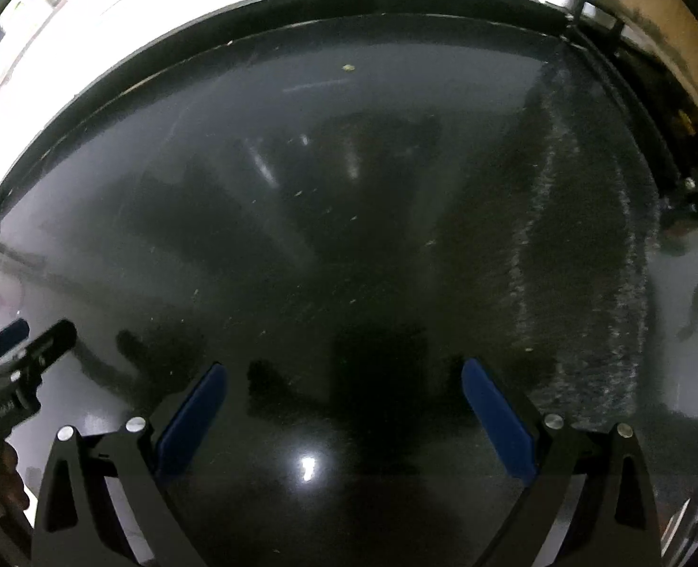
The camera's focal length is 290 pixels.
Q: Give me the range from the camera to pixel (435, 101). Report lengths in centimeters. Answer in a sentence.
A: I'd estimate 17 centimeters.
Q: Range to pixel (196, 243) in centimeters? Answer in a sentence.
A: That's 16 centimeters.
Q: How far back is pixel (168, 115) relative to pixel (322, 461), as seen by the camera in centimeters? Tell me briefly.
A: Around 7 centimeters deeper.
Q: nearer the camera? pixel (264, 93) or pixel (417, 220)
Answer in a sentence.
A: Pixel (417, 220) is the nearer one.
Q: What depth does the camera see pixel (192, 197) at in centimeters? Tell me briefly.
A: Around 17 centimeters.
Q: Pixel (417, 220) and pixel (192, 197): distance in centimeters? Answer in a sentence.
A: It comes to 14 centimeters.
Q: Estimate the true distance between pixel (168, 115) and pixel (322, 461). Report lengths in centimeters. Tell me briefly.
A: 29 centimeters or so.
